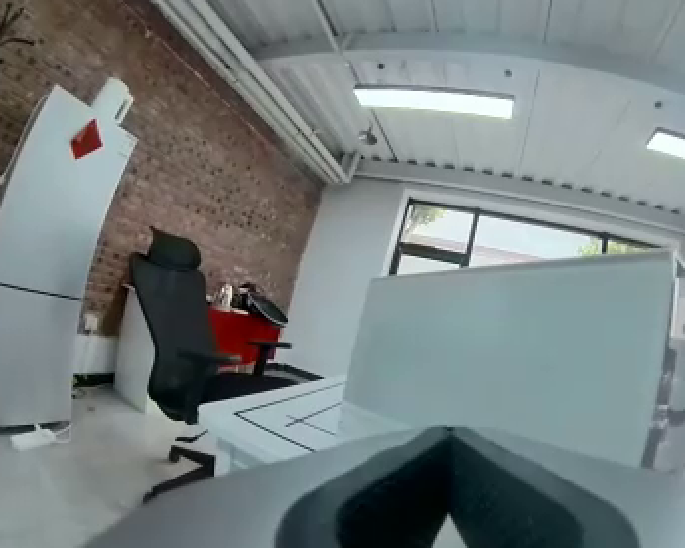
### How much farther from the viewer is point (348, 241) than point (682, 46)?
3.0 m.

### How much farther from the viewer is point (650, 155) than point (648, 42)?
0.7 m.

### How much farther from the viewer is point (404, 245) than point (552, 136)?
1.6 m.

